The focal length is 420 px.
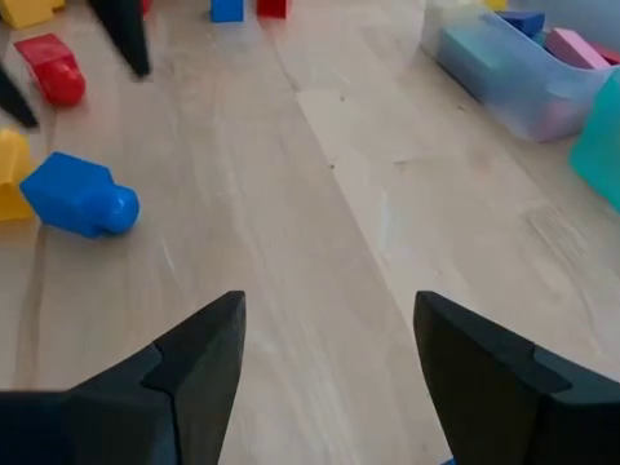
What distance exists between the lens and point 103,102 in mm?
325

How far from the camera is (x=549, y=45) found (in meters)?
0.358

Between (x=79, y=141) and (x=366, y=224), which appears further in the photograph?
(x=79, y=141)

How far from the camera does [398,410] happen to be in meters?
0.200

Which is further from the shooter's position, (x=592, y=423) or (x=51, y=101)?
(x=51, y=101)

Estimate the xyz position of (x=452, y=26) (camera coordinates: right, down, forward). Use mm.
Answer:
(122, -177, 365)

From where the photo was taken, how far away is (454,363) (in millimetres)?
86

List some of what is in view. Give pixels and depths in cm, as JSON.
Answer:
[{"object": "blue block", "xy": [79, 198], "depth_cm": 22.7}]

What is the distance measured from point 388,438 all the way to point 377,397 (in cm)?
1.9

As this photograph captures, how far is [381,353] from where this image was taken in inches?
8.54

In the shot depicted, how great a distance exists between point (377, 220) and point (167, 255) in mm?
132

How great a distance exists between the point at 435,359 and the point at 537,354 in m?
0.025

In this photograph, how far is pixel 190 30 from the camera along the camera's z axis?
40.5 cm

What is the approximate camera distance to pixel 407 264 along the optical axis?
254 mm

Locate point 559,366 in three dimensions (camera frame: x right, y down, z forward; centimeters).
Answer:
(4.0, 2.2, 6.9)

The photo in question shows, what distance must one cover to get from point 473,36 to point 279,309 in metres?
0.278

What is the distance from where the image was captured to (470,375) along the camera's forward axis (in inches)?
3.12

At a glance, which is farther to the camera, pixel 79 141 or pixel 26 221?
pixel 79 141
